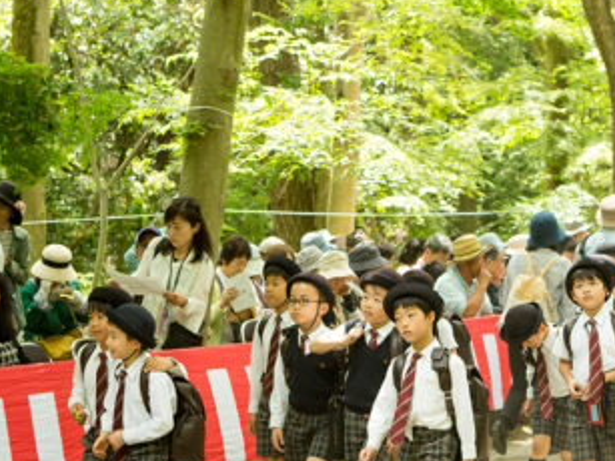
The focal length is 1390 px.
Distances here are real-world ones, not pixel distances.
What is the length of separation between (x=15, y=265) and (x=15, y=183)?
0.69 meters

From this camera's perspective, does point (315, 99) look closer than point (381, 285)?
No

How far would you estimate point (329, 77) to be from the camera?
1675 cm

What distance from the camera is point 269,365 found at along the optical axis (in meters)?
8.77

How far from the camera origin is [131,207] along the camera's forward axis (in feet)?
71.5

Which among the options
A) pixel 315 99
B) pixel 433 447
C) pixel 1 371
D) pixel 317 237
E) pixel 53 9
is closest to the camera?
pixel 433 447

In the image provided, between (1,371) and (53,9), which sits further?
(53,9)

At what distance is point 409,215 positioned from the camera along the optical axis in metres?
18.2

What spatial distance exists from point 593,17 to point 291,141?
375 cm

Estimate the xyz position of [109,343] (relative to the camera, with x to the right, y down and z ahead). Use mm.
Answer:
(-1064, 609, 7693)

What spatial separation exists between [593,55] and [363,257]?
14307mm

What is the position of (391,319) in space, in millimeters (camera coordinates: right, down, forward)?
(491, 518, 8101)

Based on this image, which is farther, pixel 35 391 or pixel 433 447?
pixel 35 391

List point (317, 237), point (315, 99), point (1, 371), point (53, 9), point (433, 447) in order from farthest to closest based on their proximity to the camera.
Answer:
point (53, 9), point (315, 99), point (317, 237), point (1, 371), point (433, 447)

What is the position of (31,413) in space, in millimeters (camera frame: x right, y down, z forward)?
(-1757, 1169, 9172)

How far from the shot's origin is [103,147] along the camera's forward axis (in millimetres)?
17923

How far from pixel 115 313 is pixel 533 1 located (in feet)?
44.2

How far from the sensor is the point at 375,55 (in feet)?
58.8

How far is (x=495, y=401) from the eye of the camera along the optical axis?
42.2ft

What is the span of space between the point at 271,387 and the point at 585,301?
2028 millimetres

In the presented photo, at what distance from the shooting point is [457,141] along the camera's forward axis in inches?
772

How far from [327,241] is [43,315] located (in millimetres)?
2772

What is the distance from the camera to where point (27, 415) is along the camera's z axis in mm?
9159
